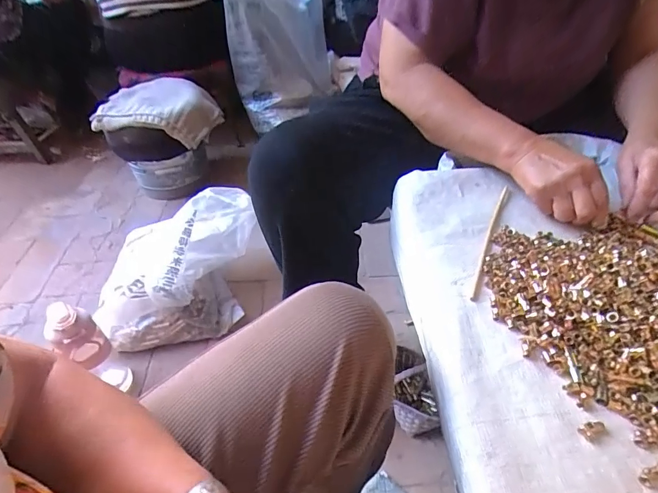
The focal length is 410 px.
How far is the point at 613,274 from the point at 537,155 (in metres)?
0.181

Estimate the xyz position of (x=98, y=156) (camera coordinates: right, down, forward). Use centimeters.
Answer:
(-77.9, -30.4, 137.6)

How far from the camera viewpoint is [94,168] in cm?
135.5

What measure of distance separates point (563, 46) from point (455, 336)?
19.88 inches

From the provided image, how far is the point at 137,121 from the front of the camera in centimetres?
103.8

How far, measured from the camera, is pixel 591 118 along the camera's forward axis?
74.4 centimetres

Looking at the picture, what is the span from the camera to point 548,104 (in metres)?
0.690

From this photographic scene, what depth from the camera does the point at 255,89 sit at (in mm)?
1249

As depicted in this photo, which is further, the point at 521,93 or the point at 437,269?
the point at 521,93

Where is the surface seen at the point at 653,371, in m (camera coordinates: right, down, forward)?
(0.280, 0.108, 0.352)

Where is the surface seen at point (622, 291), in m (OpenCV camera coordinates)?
(0.282, 0.043, 0.391)

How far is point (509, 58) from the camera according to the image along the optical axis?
0.622 metres

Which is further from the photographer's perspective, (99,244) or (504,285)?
(99,244)

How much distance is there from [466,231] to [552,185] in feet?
0.380

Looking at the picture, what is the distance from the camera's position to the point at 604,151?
665 mm

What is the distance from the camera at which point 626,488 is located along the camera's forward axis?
308 millimetres

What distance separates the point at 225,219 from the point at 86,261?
1.487 feet

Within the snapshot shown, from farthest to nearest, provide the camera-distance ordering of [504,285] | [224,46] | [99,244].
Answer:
[99,244] → [224,46] → [504,285]

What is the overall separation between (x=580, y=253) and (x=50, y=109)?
1.624m

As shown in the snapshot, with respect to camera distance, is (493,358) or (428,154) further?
(428,154)

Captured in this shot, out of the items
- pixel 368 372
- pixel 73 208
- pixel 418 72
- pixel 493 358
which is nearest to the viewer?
pixel 368 372

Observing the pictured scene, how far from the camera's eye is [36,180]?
1350 millimetres

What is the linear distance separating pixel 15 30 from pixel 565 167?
1.428 m
